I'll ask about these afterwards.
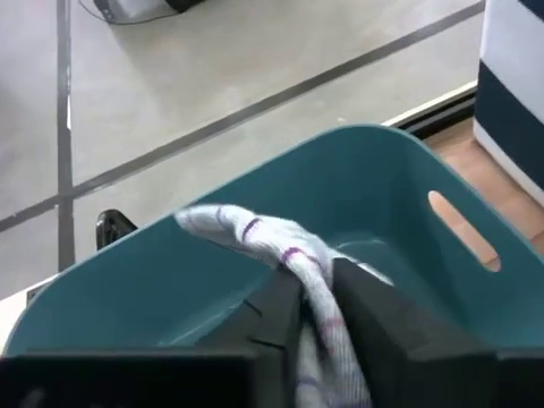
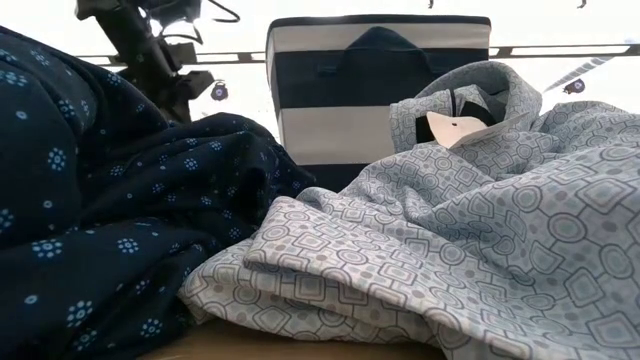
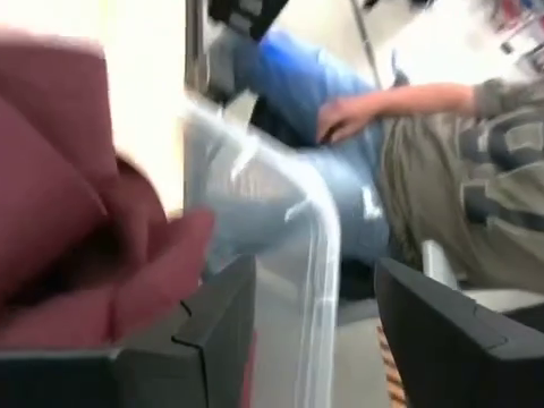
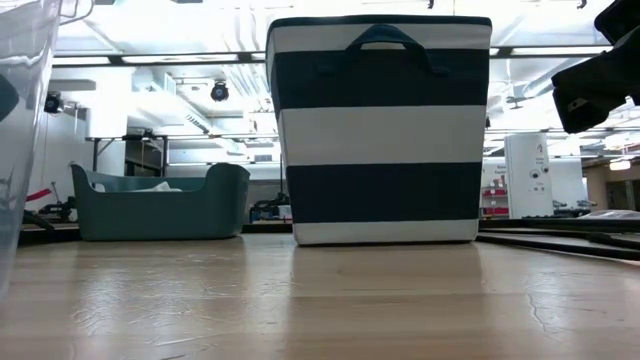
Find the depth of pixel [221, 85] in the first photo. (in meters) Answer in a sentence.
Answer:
The distance between the lens and pixel [221, 85] in the first photo is 2.04 m.
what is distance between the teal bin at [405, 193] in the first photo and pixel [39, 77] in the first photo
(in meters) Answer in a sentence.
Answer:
The distance separating the teal bin at [405, 193] in the first photo and pixel [39, 77] in the first photo is roughly 2.99 m.
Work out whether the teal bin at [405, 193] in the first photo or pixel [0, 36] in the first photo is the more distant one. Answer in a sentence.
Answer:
Comparing the teal bin at [405, 193] in the first photo with pixel [0, 36] in the first photo, the object at greater depth is pixel [0, 36] in the first photo.
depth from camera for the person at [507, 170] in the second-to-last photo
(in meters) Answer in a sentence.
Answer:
The distance between the lens and the person at [507, 170] in the second-to-last photo is 0.66 m.
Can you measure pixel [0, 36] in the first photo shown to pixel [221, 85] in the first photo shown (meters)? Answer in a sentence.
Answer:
Pixel [221, 85] in the first photo shown lies at a distance from pixel [0, 36] in the first photo shown of about 2.27 m.
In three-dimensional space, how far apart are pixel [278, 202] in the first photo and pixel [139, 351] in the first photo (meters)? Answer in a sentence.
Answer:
In the real scene, pixel [278, 202] in the first photo and pixel [139, 351] in the first photo are separated by 0.23 m, point to point.
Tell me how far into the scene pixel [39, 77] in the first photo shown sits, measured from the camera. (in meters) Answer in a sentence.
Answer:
The estimated depth of pixel [39, 77] in the first photo shown from the camera is 2.56 m.
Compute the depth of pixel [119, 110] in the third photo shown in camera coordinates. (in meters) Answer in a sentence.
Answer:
Pixel [119, 110] in the third photo shown lies at roughly 0.31 m from the camera.
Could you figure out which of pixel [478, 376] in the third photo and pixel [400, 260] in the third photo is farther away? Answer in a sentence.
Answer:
When pixel [478, 376] in the third photo and pixel [400, 260] in the third photo are compared by camera distance, the farther is pixel [400, 260] in the third photo.
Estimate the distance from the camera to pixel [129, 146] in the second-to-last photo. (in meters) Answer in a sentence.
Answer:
From where the picture was taken, pixel [129, 146] in the second-to-last photo is about 0.30 m away.
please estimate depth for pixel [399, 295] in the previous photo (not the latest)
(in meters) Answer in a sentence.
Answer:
The distance between the lens and pixel [399, 295] in the previous photo (not the latest) is 0.09 m.
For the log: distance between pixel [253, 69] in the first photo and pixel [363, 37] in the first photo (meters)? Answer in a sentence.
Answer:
Between pixel [253, 69] in the first photo and pixel [363, 37] in the first photo, the distance is 0.62 m.
